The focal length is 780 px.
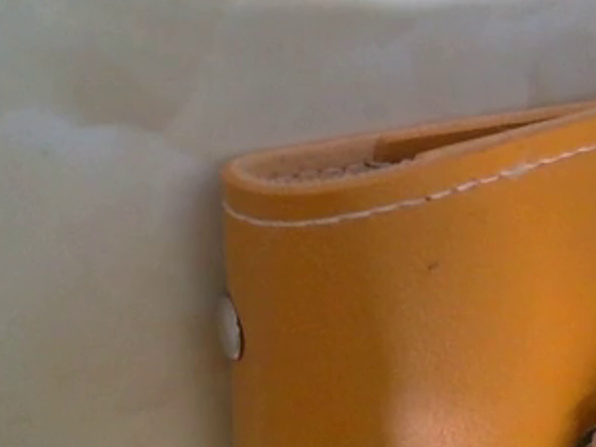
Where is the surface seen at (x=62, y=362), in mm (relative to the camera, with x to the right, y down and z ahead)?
(-22, 13, 75)

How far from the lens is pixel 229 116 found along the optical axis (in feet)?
0.245

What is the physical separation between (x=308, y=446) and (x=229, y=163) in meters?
0.031

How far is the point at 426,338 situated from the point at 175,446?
30 mm

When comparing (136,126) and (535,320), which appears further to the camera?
(535,320)

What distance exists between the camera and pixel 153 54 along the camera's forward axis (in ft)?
0.225

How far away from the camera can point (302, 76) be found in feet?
0.254

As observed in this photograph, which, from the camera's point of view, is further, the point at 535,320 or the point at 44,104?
the point at 535,320

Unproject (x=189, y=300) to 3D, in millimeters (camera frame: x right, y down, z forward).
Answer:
(-11, 8, 80)

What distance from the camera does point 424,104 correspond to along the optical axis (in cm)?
8.7

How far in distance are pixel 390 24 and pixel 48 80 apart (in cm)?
3.4

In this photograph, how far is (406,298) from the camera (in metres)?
0.078

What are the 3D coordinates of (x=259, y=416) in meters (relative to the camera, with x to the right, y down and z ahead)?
(-0.004, 0.020, 0.081)

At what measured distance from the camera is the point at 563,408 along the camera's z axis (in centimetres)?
10.1

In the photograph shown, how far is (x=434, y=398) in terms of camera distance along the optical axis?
86 mm

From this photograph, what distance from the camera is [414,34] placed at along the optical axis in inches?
3.26

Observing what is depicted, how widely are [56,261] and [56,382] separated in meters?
0.012

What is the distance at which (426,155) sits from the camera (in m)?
0.075
